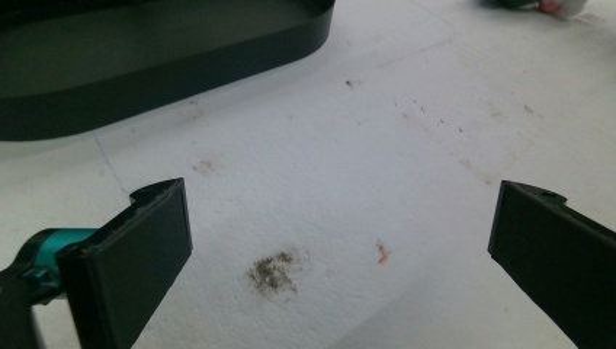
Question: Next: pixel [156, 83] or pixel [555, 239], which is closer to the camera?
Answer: pixel [555, 239]

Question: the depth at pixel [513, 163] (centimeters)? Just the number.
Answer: 20.9

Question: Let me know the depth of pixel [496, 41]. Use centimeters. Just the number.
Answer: 31.5

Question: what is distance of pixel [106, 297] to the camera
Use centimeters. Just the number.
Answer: 5.6

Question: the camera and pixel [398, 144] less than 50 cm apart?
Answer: yes

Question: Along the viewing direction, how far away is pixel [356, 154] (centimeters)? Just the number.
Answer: 19.7

